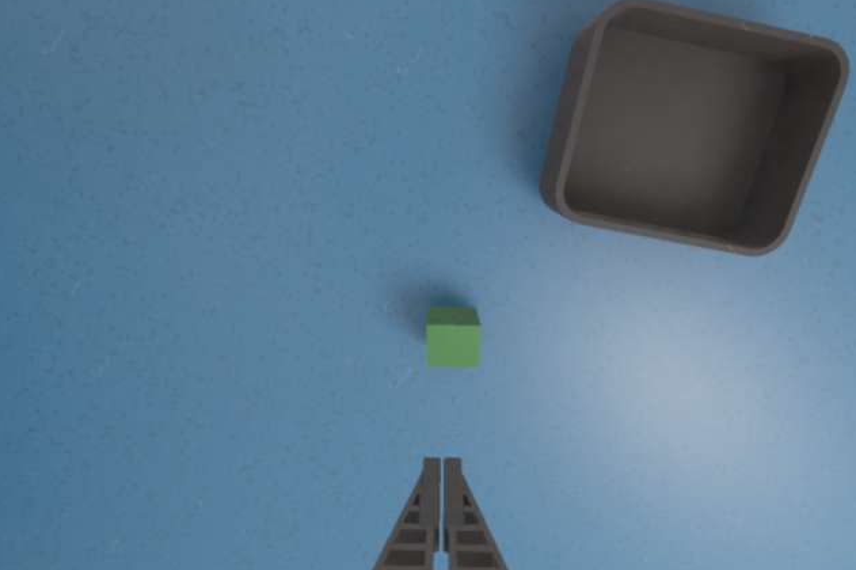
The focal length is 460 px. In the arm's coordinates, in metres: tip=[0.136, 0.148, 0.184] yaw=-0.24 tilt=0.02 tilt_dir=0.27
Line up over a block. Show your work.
Block: at (452, 337)
Spot straight below the gripper: (440, 334)
Offset right in the image ~ 0.007 m
Offset up in the image ~ -0.001 m
Image right, in the arm's axes = (cos(yaw), sin(yaw)) = (cos(-0.24), sin(-0.24)) = (0.971, -0.238)
Image up, in the arm's axes = (-sin(yaw), cos(yaw)) = (0.238, 0.971)
Move = offset right * image right + offset up * image up = 0.007 * (0.971, -0.238) + (-0.001) * (0.238, 0.971) = (0.007, -0.003) m
Goal = tip + move = (0.136, 0.148) + (0.007, -0.003) = (0.143, 0.145) m
Length of the move = sqrt(0.007**2 + (-0.003)**2) = 0.008 m
Lined up already (within 0.02 m)? 0.008 < 0.02, so yes
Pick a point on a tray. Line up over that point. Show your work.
Tray: at (691, 126)
Spot straight below the gripper: (440, 334)
Offset right in the image ~ 0.135 m
Offset up in the image ~ 0.110 m
Image right, in the arm's axes = (cos(yaw), sin(yaw)) = (cos(-0.24), sin(-0.24)) = (0.971, -0.238)
Image up, in the arm's axes = (-sin(yaw), cos(yaw)) = (0.238, 0.971)
Move = offset right * image right + offset up * image up = 0.135 * (0.971, -0.238) + 0.110 * (0.238, 0.971) = (0.157, 0.075) m
Goal = tip + move = (0.136, 0.148) + (0.157, 0.075) = (0.293, 0.223) m
Length of the move = sqrt(0.157**2 + 0.075**2) = 0.174 m
Lined up already (within 0.02 m)? 0.174 >= 0.02, so no
